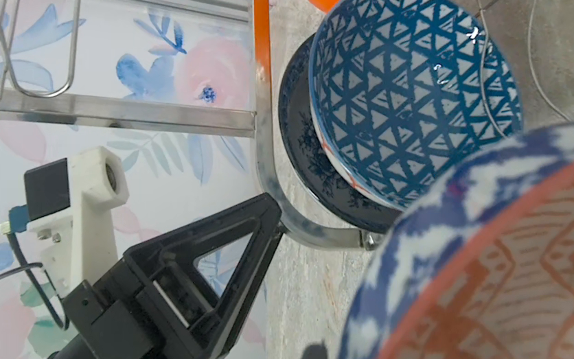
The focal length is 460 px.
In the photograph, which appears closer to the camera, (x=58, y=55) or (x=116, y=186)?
(x=116, y=186)

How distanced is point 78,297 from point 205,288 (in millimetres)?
57

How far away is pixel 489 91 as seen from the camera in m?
0.24

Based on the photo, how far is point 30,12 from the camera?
2.192ft

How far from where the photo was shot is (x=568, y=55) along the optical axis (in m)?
0.24

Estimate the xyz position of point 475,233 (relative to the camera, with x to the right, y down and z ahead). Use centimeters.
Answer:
(2.5, 0.7, 6.0)

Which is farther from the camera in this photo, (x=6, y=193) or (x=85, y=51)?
(x=85, y=51)

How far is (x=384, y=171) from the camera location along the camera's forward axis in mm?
241

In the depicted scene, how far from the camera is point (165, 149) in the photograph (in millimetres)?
719

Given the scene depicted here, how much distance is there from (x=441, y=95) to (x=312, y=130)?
7.8cm

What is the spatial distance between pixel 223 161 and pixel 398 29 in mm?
531

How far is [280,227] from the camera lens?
0.28m

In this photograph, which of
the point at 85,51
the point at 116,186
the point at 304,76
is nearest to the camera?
the point at 304,76

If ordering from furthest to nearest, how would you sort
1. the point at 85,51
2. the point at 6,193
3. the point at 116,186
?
the point at 85,51
the point at 6,193
the point at 116,186

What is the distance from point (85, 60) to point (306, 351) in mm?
690

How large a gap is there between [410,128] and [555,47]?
0.333 ft

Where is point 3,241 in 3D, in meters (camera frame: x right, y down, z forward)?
(-0.343, 0.066, 0.629)

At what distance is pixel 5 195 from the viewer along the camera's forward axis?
2.085ft

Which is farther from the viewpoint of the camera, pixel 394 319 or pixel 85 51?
pixel 85 51

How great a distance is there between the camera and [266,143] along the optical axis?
0.973 feet

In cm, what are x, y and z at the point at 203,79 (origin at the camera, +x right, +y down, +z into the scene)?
(-13.2, -15.4, 75.2)

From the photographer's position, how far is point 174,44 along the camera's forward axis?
0.74m

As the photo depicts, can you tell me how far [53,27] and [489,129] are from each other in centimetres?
64.4
